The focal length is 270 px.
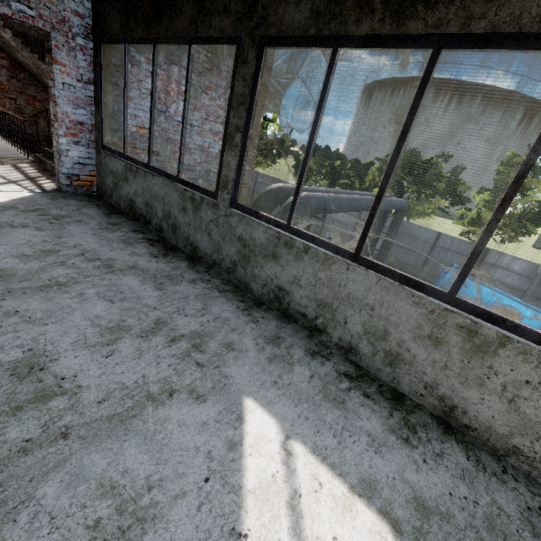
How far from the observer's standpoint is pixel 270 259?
2.75 meters

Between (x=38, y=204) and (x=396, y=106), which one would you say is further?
(x=396, y=106)

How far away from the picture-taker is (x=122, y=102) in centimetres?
470

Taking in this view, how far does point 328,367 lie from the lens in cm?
224

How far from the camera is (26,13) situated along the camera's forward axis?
3.50 metres

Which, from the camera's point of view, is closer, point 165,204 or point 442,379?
point 442,379

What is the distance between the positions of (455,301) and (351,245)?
21.9 metres

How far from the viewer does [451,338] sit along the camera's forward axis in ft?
6.19

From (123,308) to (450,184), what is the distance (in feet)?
82.9

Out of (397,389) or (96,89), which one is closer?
(397,389)

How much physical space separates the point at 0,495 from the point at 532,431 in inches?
111

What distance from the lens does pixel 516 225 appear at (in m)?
19.6

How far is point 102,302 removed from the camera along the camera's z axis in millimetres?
2312

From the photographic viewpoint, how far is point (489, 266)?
17.5 m

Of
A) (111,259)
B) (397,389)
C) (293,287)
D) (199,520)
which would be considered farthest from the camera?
(111,259)

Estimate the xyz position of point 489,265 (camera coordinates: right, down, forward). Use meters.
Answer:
(14.17, -0.35, 17.47)

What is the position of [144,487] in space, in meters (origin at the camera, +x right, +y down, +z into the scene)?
(-0.57, 0.99, 1.23)

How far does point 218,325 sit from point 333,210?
6530 mm

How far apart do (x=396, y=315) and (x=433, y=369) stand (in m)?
0.46

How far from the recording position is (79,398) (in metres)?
1.52

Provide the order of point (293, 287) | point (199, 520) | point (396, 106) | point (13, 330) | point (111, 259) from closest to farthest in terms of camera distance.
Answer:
point (199, 520)
point (13, 330)
point (293, 287)
point (111, 259)
point (396, 106)

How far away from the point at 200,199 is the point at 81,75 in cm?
311

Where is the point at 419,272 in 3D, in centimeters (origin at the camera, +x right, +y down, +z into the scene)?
(964, 14, 1748)
